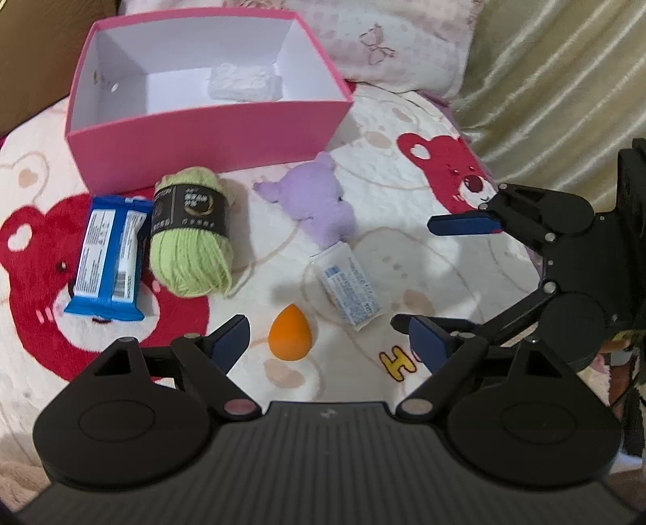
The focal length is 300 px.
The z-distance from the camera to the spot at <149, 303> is 24.9 centimetres.
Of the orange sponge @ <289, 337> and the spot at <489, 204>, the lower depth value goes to the spot at <489, 204>.
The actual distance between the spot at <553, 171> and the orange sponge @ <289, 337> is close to 76.8 centimetres.
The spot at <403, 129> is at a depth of 47.4 centimetres.
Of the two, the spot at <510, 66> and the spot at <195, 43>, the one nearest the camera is the spot at <195, 43>.
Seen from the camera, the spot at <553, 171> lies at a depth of 60.2 centimetres.
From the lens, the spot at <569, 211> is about 15.8 centimetres away.
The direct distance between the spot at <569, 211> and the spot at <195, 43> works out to 46.2 centimetres.
